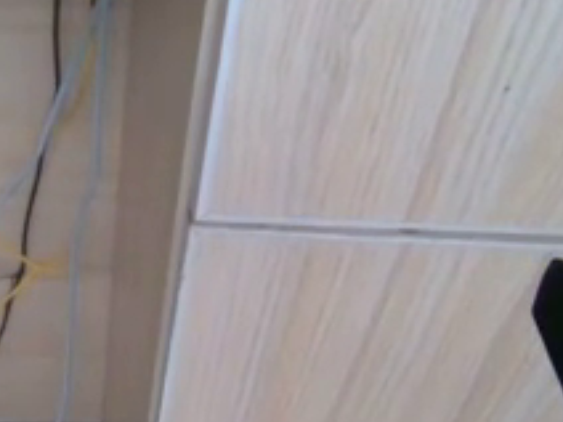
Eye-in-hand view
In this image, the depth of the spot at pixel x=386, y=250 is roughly 39 centimetres.
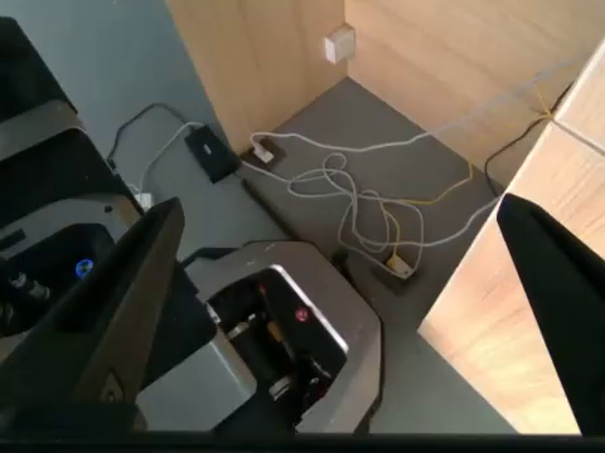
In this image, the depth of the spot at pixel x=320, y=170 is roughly 125 centimetres.
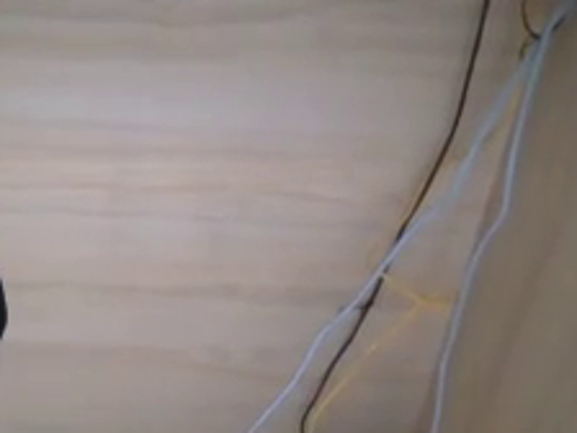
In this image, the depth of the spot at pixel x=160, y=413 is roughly 115 centimetres.
